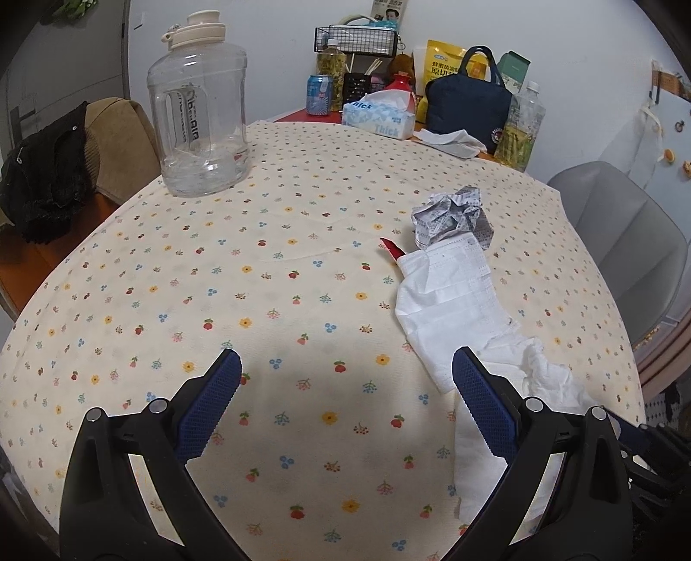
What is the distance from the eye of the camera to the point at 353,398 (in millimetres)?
135

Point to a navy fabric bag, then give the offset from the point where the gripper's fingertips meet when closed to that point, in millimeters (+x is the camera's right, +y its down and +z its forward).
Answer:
(467,101), offset (292, -454, 354)

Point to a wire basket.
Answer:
(358, 41)

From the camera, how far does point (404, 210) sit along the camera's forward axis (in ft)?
0.91

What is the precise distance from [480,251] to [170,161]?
33.4 cm

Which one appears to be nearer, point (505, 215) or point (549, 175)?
point (505, 215)

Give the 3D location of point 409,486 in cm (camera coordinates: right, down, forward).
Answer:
(3.2, 10.7, 10.0)

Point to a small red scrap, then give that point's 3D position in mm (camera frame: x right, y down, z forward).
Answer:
(391,249), at (36, -21, 204)

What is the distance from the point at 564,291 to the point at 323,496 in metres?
0.29

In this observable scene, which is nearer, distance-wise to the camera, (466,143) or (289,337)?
(289,337)

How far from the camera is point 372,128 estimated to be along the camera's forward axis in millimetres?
476

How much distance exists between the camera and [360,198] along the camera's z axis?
0.28m

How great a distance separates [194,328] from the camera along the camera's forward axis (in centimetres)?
15.2

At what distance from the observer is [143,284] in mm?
171

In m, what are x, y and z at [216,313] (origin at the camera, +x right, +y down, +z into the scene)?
(-0.087, 0.025, 0.164)

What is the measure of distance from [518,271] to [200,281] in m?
0.29

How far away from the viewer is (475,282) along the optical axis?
0.18 meters

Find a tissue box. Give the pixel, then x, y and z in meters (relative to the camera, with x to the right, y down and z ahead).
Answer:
[379, 118], at (0.067, -0.311, 0.454)

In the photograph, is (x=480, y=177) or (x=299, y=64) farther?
(x=299, y=64)

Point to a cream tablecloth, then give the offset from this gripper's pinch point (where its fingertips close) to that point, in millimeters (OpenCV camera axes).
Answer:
(215, 276), offset (-98, -35, 56)

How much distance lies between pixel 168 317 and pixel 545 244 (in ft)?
1.35

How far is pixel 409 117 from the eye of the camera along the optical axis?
0.46 meters
